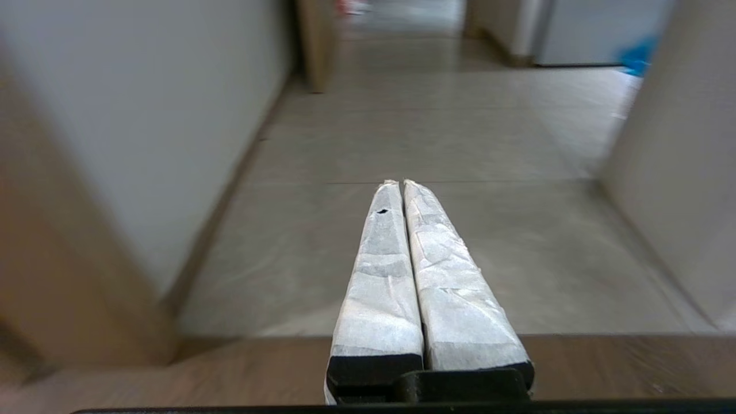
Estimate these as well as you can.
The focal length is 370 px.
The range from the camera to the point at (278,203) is 49.1 inches.
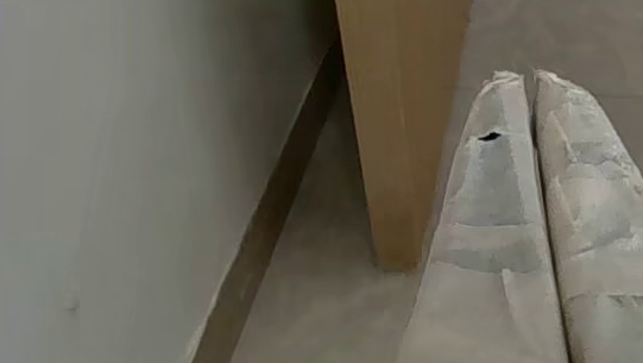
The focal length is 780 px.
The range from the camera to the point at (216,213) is 35.8 inches.
